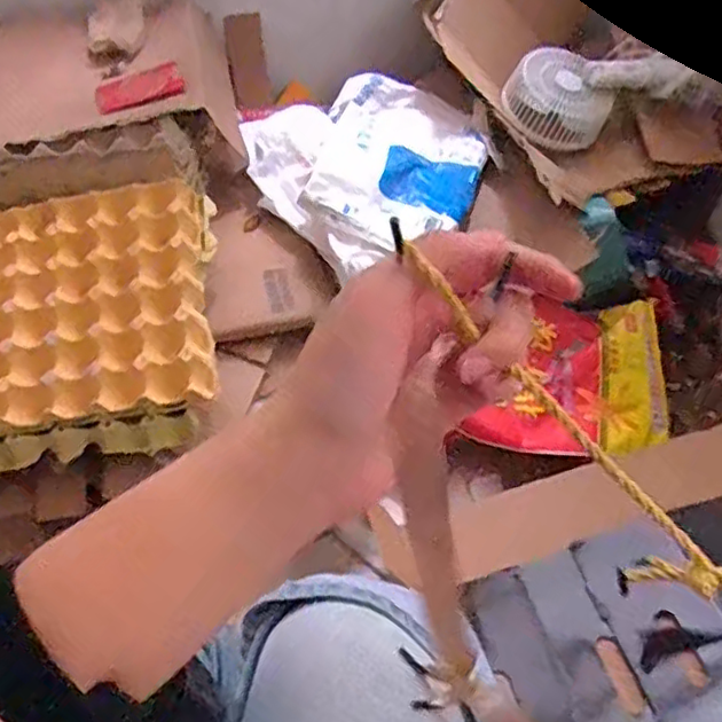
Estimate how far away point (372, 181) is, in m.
0.991
